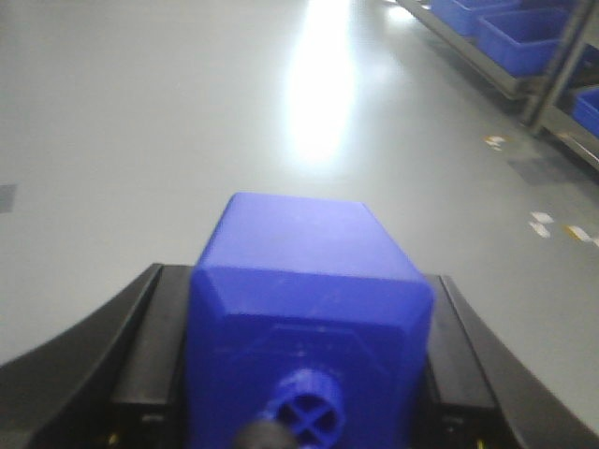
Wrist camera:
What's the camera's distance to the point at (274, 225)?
I'd estimate 11.5 centimetres.
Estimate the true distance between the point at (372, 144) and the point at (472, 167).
~41.1 centimetres
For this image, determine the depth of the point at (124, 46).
Somewhere near 228.6 centimetres.
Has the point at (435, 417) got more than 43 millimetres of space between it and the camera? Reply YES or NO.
YES
